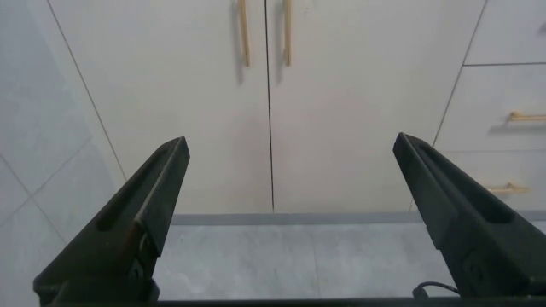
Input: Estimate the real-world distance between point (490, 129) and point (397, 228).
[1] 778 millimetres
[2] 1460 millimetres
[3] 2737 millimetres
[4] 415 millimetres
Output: [4]
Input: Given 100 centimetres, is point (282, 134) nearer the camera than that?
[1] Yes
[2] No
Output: [1]
